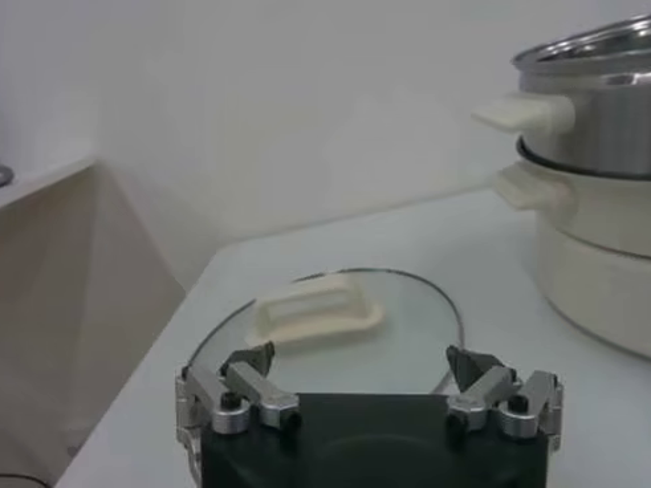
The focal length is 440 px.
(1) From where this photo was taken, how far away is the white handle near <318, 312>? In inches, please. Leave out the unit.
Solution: 16.9
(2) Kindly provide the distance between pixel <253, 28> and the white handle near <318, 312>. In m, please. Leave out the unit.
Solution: 0.439
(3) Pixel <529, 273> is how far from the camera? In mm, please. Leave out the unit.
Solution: 453
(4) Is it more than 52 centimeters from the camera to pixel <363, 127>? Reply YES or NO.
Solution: YES
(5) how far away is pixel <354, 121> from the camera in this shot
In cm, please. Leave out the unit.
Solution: 67.1
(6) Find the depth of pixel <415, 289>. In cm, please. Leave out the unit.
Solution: 48.1
